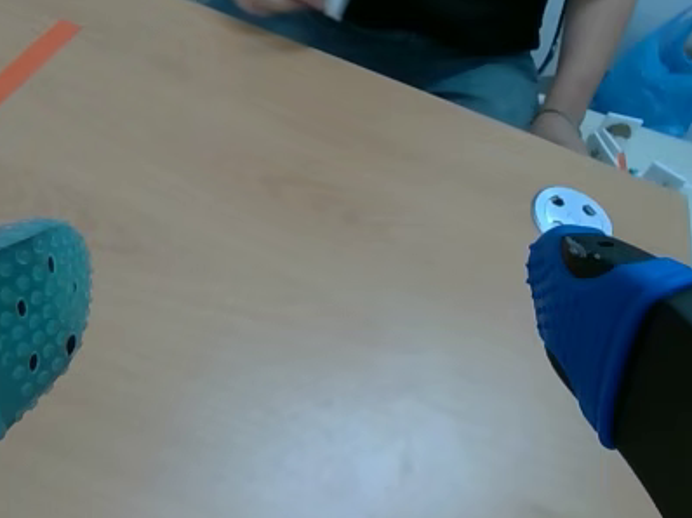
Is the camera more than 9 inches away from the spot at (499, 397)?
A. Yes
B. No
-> A
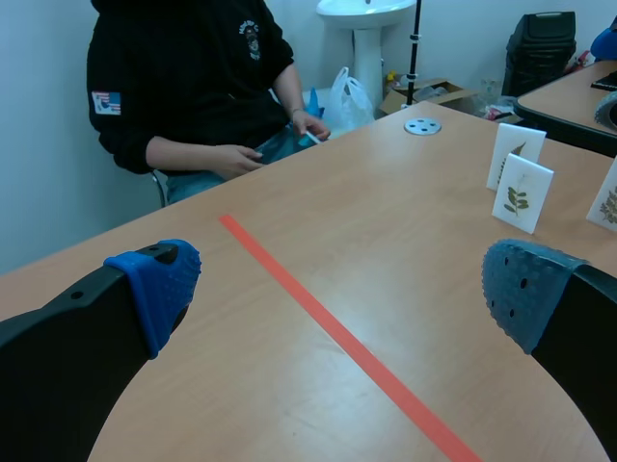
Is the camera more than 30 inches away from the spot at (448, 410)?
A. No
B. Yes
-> A
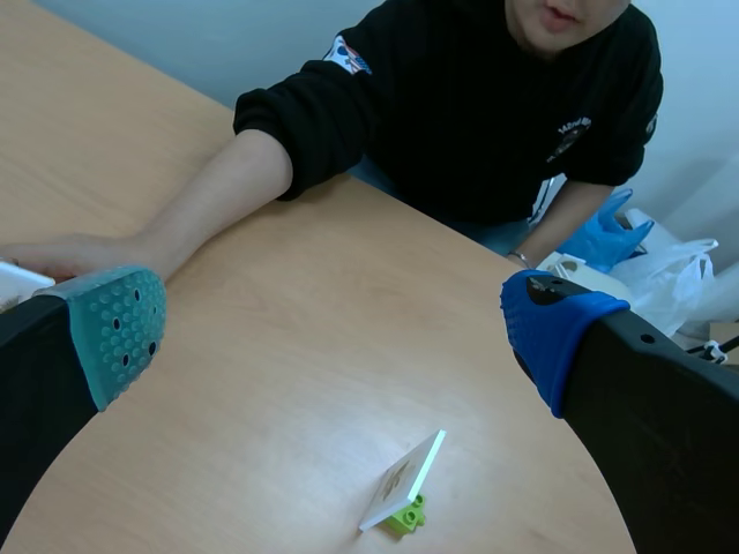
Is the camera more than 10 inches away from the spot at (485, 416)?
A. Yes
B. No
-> A
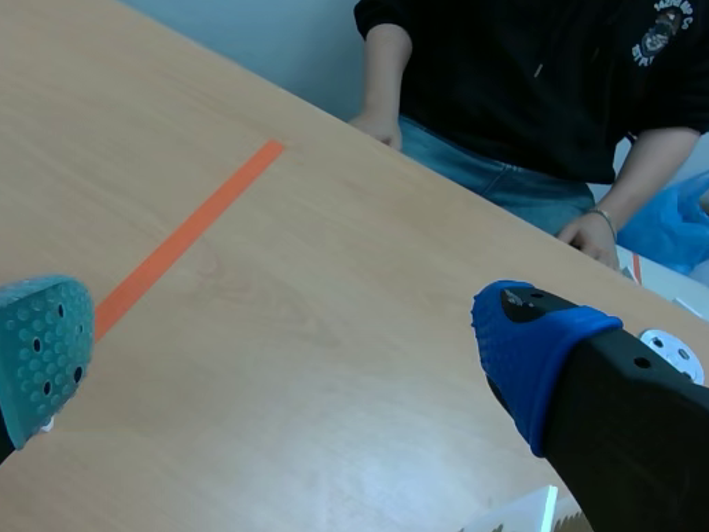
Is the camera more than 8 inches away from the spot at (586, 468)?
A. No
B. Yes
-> A
